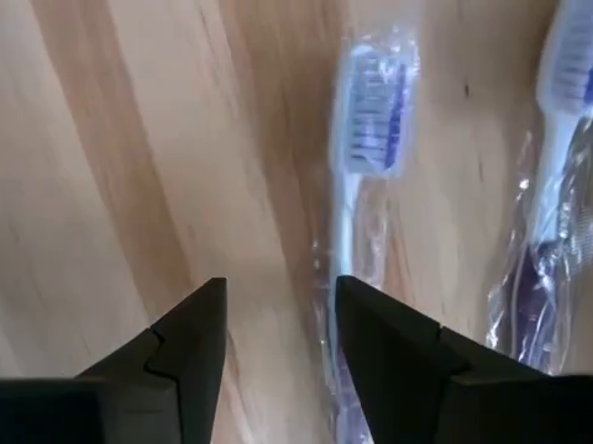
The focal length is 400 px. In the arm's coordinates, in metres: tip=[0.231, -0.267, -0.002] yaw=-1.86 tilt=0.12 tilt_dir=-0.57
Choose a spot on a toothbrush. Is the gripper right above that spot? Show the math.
Toothbrush: pixel (589, 47)
Going straight down, the gripper lands at: (283, 275)
Error right in the image ~ 0.071 m
Error up in the image ~ 0.063 m
Image right, in the arm's axes = (cos(yaw), sin(yaw)) = (cos(-1.86), sin(-1.86)) = (-0.285, -0.958)
Image up, in the arm's axes = (-sin(yaw), cos(yaw)) = (0.958, -0.285)
Move = error right * image right + error up * image up = 0.071 * (-0.285, -0.958) + 0.063 * (0.958, -0.285) = (0.040, -0.086) m
New position = tip + move = (0.231, -0.267) + (0.040, -0.086) = (0.271, -0.353) m
Distance to move = sqrt(0.040**2 + (-0.086)**2) = 0.095 m
Lined up (within 0.02 m)? 0.095 >= 0.02, so no
